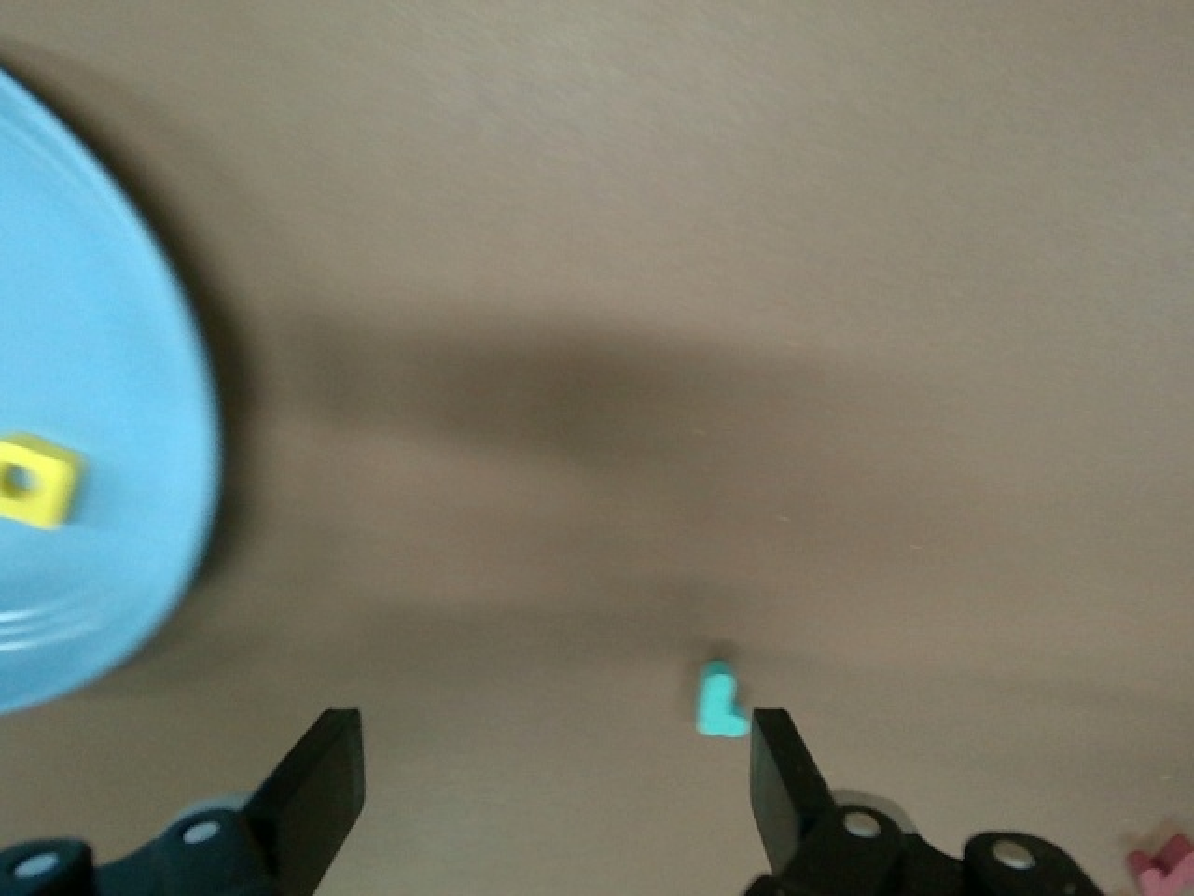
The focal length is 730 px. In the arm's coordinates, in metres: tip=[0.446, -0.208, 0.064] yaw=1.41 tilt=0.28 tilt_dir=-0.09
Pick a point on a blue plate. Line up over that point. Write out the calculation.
Blue plate: pixel (105, 378)
Where the gripper would land: (565, 570)
Error right in the picture ≈ -0.127 m
Error up in the picture ≈ 0.067 m
Picture right, in the arm's axes = (cos(yaw), sin(yaw)) = (cos(1.41), sin(1.41)) = (0.160, 0.987)
Picture up, in the arm's axes = (-sin(yaw), cos(yaw)) = (-0.987, 0.160)
Move = error right × picture right + error up × picture up = -0.127 × (0.160, 0.987) + 0.067 × (-0.987, 0.160) = (-0.086, -0.115) m
New position = tip + move = (0.446, -0.208) + (-0.086, -0.115) = (0.360, -0.323) m
Distance to move = √((-0.086)² + (-0.115)²) = 0.144 m
Lined up before moving (within 0.02 m)? 0.144 ≥ 0.02, so no
